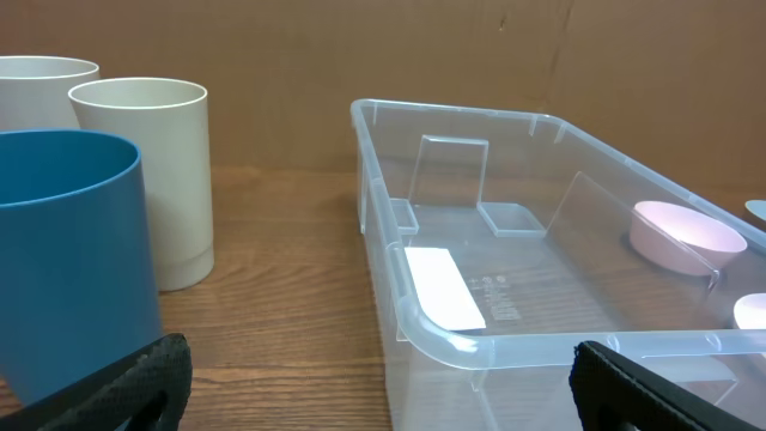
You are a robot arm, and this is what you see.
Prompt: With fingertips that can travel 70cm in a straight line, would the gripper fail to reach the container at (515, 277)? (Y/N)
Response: N

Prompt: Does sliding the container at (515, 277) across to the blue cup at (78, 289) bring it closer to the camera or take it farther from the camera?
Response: closer

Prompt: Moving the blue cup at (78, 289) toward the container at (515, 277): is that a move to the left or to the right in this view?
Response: right

